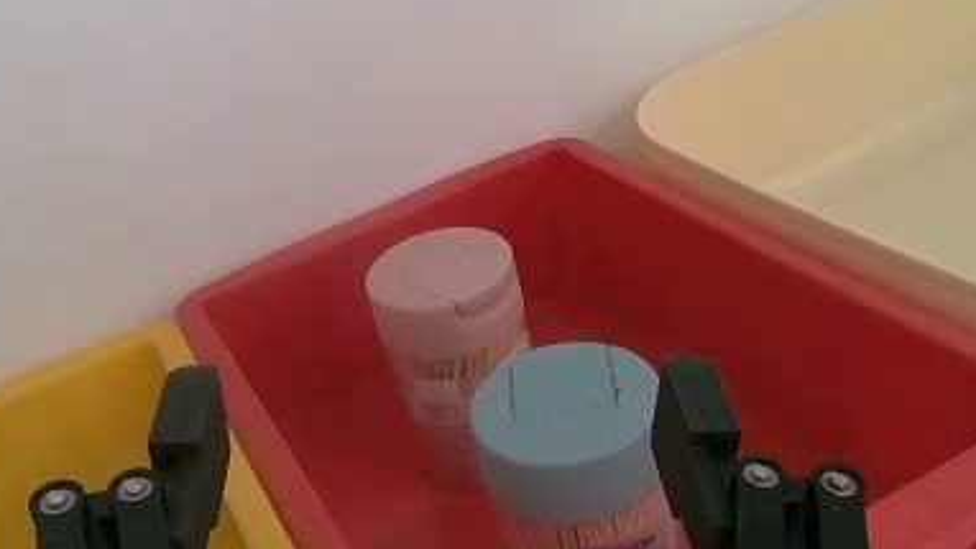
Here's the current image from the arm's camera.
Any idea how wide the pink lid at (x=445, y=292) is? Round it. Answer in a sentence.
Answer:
The span of the pink lid at (x=445, y=292) from edge to edge is 0.05 metres.
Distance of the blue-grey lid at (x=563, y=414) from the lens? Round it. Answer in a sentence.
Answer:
The blue-grey lid at (x=563, y=414) sits 0.26 metres from the camera.
